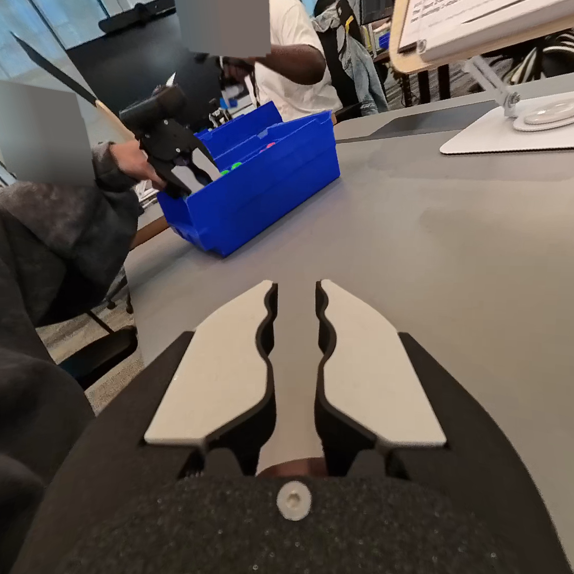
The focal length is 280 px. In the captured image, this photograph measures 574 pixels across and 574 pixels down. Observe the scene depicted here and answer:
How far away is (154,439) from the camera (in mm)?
62

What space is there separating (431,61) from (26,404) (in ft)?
1.751

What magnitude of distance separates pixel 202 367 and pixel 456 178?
0.391m

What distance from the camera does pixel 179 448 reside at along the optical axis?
6.0 centimetres

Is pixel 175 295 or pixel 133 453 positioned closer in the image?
pixel 133 453

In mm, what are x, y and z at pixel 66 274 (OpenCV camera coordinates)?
(-327, -16, 438)

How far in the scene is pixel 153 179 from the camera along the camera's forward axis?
469 mm

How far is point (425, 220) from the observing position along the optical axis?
30.8 cm

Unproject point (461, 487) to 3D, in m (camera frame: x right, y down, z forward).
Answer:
(0.034, 0.039, 0.051)

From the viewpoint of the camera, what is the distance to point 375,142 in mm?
600

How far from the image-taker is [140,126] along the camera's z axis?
1.395 feet

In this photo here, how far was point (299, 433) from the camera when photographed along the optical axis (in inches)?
7.02

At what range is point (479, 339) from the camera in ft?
0.581

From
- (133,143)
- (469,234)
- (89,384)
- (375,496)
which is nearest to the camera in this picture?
(375,496)

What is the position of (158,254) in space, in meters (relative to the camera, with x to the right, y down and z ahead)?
(-0.269, -0.065, 0.615)

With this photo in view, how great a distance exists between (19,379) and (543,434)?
34.3 cm

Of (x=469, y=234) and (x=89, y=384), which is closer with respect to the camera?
(x=469, y=234)

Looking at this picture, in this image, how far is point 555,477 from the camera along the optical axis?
11.3 cm

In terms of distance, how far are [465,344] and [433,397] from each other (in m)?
0.135

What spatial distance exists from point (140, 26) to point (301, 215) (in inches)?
161.65

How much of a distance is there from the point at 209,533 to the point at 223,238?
0.419 metres

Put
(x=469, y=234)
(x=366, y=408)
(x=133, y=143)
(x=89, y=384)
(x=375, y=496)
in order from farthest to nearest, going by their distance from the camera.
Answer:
(x=133, y=143) → (x=89, y=384) → (x=469, y=234) → (x=366, y=408) → (x=375, y=496)

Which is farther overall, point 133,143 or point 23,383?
point 133,143
